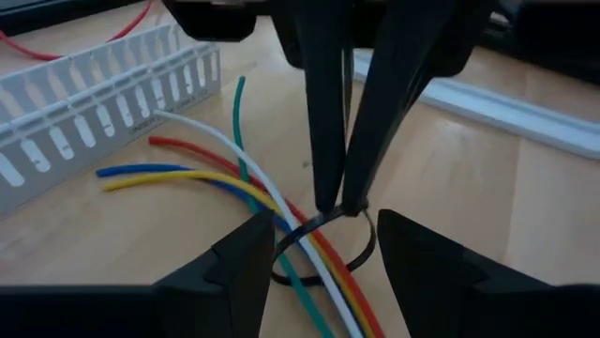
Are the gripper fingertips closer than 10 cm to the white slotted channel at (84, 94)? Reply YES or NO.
NO.

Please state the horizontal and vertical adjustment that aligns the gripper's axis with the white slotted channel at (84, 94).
Left 14.2 cm; up 3.7 cm.

